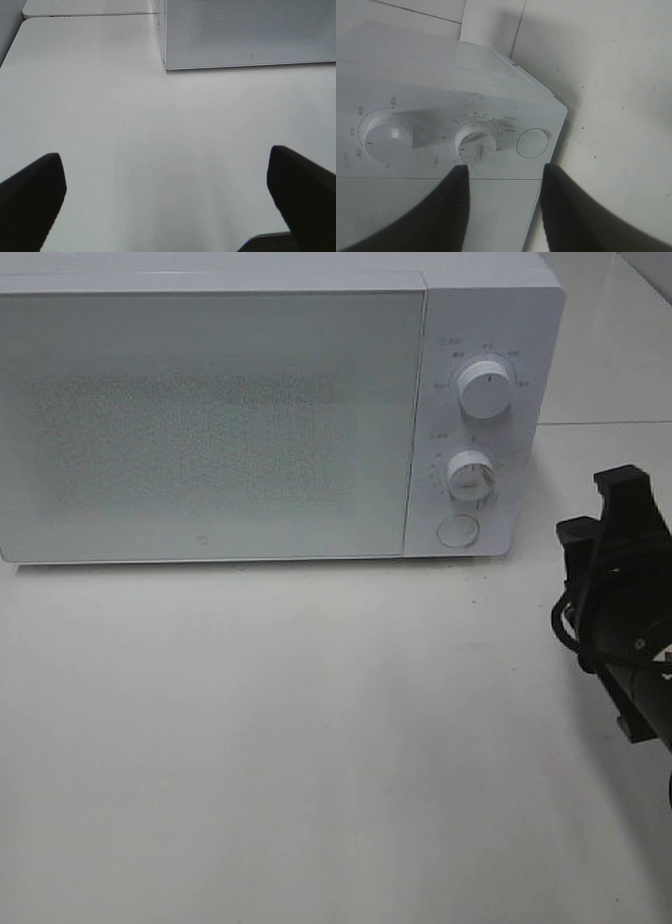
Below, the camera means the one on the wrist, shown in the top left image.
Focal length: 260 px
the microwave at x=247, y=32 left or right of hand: right
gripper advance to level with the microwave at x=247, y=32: 0.41 metres
